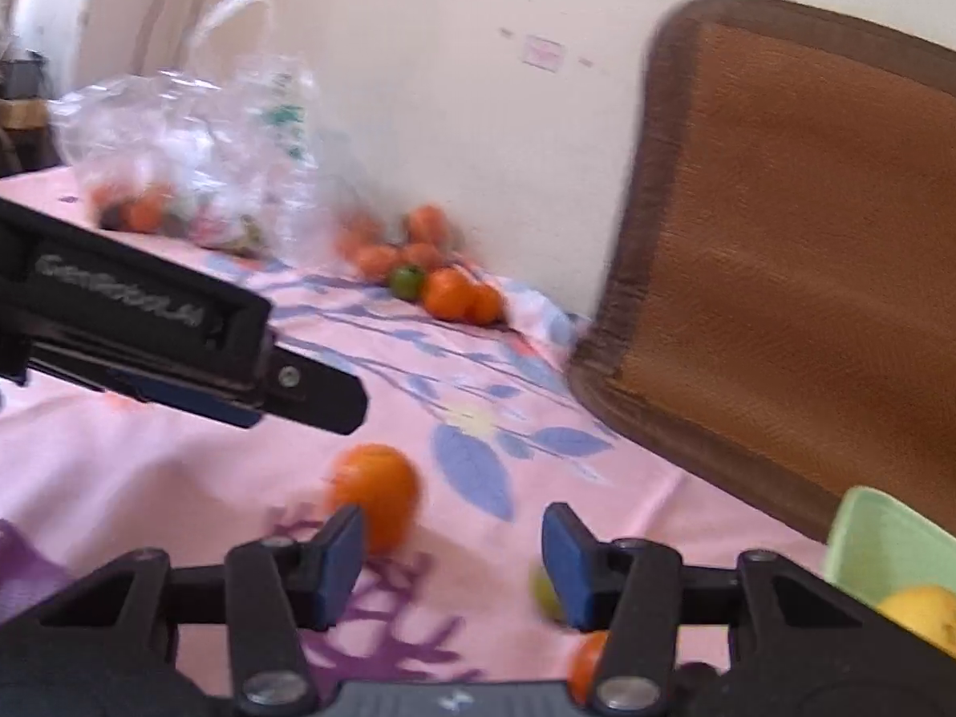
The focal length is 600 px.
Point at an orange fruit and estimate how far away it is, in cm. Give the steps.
Position in the image: (448, 293)
Edge pixels: (438, 319), (457, 269)
Apparent size = √((457 - 438)² + (319 - 269)²) = 53 px
Actual size ≈ 4.0 cm
Distance from the camera = focal length × actual size / apparent size = 600 × 4.0 / 53 = 45.3 cm
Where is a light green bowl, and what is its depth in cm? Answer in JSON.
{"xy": [885, 549], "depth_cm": 25.0}
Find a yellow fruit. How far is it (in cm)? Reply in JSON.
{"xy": [929, 611], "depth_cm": 15.5}
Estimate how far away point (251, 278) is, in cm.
41.0
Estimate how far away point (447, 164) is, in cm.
50.9
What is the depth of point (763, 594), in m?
0.07
